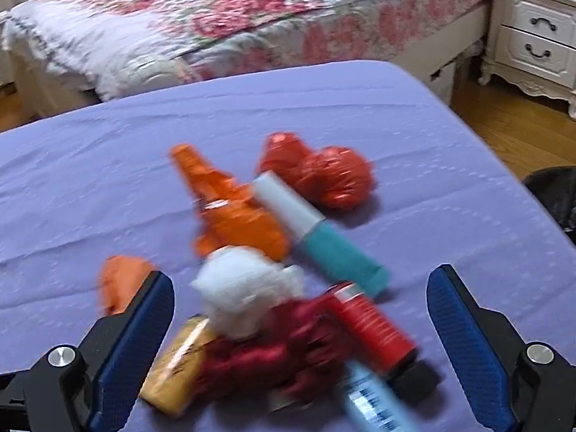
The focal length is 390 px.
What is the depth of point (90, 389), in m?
0.063
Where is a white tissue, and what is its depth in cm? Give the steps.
Location: (239, 285)
Opposite edges: (206, 315), (274, 262)
Span in the image = sqrt((274 - 206)^2 + (315 - 262)^2) = 86 px
Real span: about 3.7 cm
Distance from the camera = focal length * real span / span in the image = 390 * 3.7 / 86 = 16.8 cm
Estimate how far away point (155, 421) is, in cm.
15.0
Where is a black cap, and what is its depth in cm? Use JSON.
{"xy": [415, 382], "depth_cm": 15.0}
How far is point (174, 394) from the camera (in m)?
0.145
